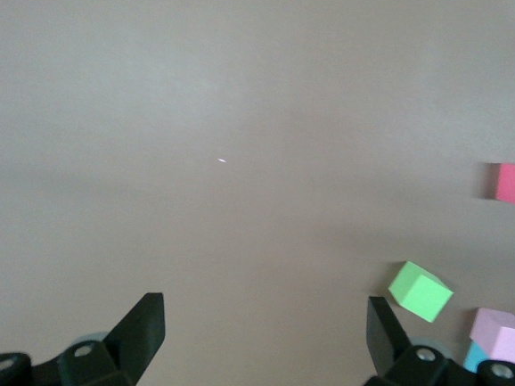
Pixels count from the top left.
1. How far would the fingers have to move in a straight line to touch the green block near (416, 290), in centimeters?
43.9 centimeters
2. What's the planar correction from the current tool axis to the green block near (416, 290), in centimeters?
21.0 centimeters right, then 13.7 centimeters down
